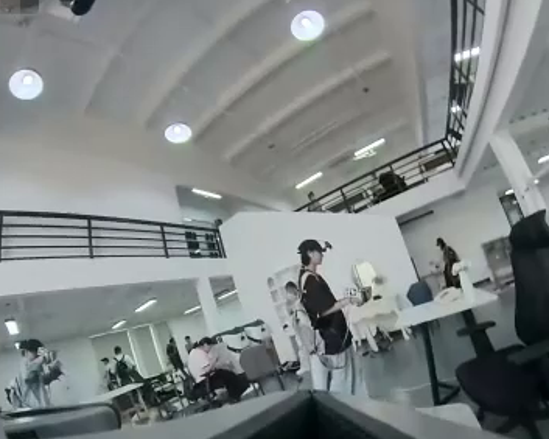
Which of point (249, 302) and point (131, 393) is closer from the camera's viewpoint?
point (131, 393)

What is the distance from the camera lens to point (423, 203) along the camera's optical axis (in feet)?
14.482

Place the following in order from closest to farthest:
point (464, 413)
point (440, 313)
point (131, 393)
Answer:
point (464, 413) → point (440, 313) → point (131, 393)

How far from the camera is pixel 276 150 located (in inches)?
295.90

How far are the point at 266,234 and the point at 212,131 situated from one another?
3.316 m

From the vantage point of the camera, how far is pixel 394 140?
296.68 inches

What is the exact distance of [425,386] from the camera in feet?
4.870

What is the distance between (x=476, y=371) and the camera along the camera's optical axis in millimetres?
743

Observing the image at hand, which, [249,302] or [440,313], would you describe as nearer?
[440,313]

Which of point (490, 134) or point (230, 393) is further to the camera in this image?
point (230, 393)

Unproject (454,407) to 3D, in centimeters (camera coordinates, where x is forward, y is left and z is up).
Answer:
(32.8, -41.5, -42.1)

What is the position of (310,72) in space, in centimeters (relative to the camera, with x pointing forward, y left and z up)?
(521.7, -70.5, 342.0)

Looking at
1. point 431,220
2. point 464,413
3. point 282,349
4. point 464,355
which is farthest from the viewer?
point 431,220

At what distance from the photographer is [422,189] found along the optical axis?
14.658ft

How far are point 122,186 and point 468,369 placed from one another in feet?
19.768

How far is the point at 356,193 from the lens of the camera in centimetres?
584.7

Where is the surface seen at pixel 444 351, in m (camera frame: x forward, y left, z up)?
(1.973, -1.954, -1.452)

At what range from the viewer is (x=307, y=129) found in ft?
22.772

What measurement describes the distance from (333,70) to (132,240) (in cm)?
564.3

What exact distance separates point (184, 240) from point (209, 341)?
2.903m

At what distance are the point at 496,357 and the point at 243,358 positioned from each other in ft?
8.141

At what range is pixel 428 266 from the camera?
15.542 ft

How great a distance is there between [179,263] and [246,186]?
390.9 centimetres
